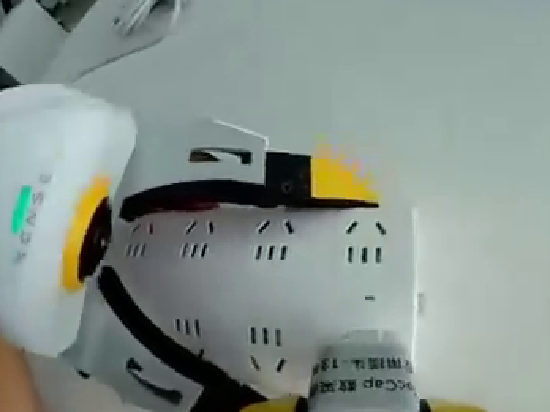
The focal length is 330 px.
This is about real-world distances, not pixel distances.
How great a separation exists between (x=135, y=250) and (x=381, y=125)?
165mm

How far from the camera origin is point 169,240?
177mm

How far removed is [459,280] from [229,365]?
12.4 cm

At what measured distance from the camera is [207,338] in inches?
5.92

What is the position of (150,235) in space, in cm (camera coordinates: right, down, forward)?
(-7.3, 1.5, 18.5)

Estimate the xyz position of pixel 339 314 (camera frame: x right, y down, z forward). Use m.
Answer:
(0.026, 0.046, 0.133)

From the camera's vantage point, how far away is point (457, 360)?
137mm

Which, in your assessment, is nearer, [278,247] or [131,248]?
[278,247]

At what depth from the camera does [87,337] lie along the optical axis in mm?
102

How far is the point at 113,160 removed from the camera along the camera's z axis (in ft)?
0.261

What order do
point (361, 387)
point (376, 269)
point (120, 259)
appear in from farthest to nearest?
1. point (120, 259)
2. point (376, 269)
3. point (361, 387)

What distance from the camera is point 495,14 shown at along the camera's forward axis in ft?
0.670

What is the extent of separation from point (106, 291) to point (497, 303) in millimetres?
183

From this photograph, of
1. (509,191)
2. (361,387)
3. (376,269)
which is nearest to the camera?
(361,387)

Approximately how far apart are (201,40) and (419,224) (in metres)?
0.257

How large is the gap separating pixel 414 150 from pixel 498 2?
0.191 metres

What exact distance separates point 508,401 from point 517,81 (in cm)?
21.1

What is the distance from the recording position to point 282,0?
0.901 feet

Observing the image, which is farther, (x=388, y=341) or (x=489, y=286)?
(x=489, y=286)

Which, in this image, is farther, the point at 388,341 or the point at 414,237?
the point at 414,237

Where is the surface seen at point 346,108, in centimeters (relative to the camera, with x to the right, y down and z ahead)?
(4.4, -6.4, 20.7)

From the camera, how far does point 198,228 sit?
0.571 ft

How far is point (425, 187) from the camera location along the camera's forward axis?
174mm
